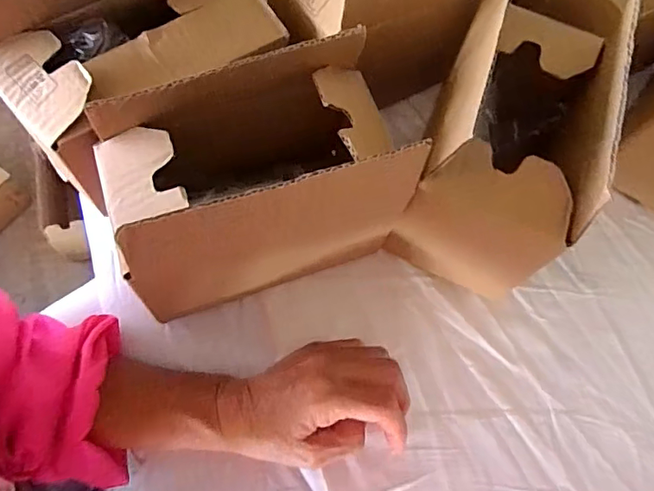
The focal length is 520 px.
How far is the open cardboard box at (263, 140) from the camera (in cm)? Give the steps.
Opposite edges: (112, 236), (428, 144)
Physical span ≈ 22.3 cm
Apparent span = √((428 − 112)² + (236 − 144)²) = 329 px
Depth = focal length × physical span / apparent span = 520 × 22.3 / 329 = 35.2 cm
